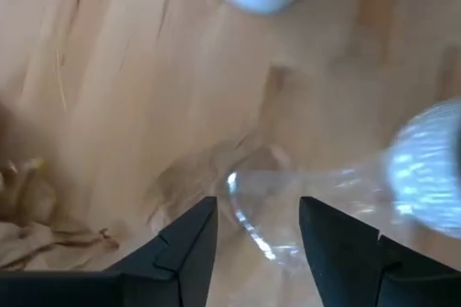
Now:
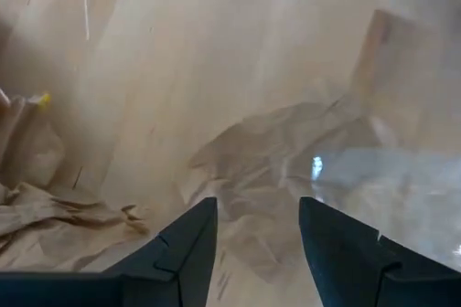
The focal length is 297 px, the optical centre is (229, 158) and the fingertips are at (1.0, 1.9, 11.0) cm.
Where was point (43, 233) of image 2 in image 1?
[47, 254]
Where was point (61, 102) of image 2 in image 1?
[50, 161]
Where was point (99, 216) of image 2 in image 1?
[85, 238]
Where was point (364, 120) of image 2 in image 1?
[265, 148]
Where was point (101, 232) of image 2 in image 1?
[87, 249]
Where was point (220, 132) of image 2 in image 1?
[165, 169]
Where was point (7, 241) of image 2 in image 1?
[24, 262]
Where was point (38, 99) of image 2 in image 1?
[36, 164]
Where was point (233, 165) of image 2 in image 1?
[175, 192]
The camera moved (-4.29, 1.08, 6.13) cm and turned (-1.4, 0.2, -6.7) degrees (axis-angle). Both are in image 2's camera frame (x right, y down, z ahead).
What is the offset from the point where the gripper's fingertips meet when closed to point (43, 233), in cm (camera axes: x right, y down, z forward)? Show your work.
Match in image 1: (47, 254)
Lens distortion: small
Corrected for the turn = (47, 254) rotated by (1.4, -0.2, 6.7) degrees = (37, 224)
Parallax in y = 224 − 233 = -9 px, too small to triangulate
Depth by eye ≈ 11.4 cm
Right of the camera = (x − centre x) × depth / focal length = (43 − 229) × 11.4 / 297 = -7.1 cm
Down from the camera = (y − centre y) × depth / focal length = (233 − 158) × 11.4 / 297 = 2.9 cm
Offset = (right, down, depth) − fingertips = (-7.1, 2.9, 11.4) − (1.0, 1.9, 11.0) = (-8.1, 1.0, 0.4) cm
Between the fingers? no
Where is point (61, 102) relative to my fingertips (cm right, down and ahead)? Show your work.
Match in image 1: (50, 161)
Lens distortion: small
Corrected for the turn = (50, 161) rotated by (1.4, -0.2, 6.7) degrees = (50, 133)
Parallax in y = 133 − 102 = 31 px
Pixels from centre = 133 − 158 = -25 px
Depth = (focal length × move down − pixels from centre × move ahead) / parallax = (297 × 1.08 − (-25) × 6.13) / 31 = (320.76 − (-153.25)) / 31 = 474.01 / 31 = 15.3 cm
Right of the camera = (x − centre x) × depth / focal length = (61 − 229) × 15.3 / 297 = -8.7 cm
Down from the camera = (y − centre y) × depth / focal length = (102 − 158) × 15.3 / 297 = -2.9 cm
Offset = (right, down, depth) − fingertips = (-8.7, -2.9, 15.3) − (1.0, 1.9, 11.0) = (-9.7, -4.8, 4.3) cm
Between the fingers? no
